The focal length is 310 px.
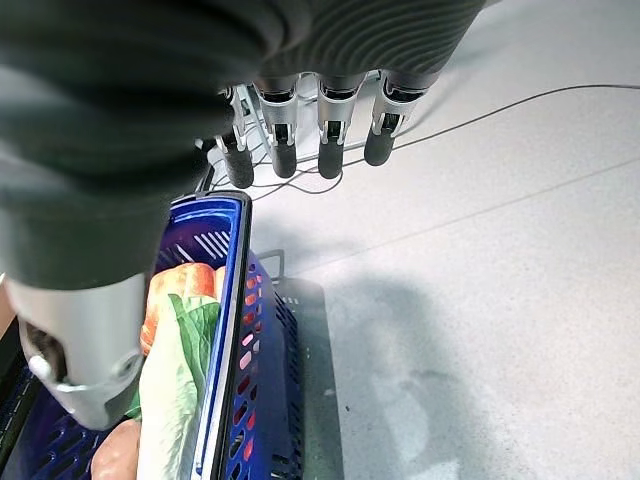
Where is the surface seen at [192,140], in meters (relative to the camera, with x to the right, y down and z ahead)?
(-0.025, -0.024, 0.067)

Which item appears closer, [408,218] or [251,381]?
[251,381]

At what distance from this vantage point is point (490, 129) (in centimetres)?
89.1

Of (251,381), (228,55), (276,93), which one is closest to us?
(228,55)

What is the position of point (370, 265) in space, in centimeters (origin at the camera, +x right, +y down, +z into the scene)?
(15.6, 2.5, 78.4)

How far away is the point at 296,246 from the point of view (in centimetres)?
92.2

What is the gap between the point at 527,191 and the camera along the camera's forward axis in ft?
2.429

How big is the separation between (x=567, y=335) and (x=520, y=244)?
20.3 cm

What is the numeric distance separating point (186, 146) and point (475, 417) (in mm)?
631

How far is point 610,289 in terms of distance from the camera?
56.4 centimetres

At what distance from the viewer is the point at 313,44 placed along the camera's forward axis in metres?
0.077

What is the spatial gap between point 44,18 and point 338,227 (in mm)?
875

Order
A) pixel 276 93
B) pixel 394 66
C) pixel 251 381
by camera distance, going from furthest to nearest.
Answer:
pixel 251 381 → pixel 276 93 → pixel 394 66

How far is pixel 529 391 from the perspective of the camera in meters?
0.526

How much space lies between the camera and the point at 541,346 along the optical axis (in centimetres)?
55.5

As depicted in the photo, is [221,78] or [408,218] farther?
[408,218]

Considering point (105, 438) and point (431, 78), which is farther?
point (105, 438)

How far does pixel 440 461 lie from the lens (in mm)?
520

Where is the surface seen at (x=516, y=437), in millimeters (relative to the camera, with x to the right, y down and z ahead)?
(327, 286, 501)

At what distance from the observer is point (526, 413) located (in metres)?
0.511

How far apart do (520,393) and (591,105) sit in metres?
0.762

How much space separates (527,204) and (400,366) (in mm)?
467

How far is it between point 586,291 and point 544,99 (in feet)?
1.953
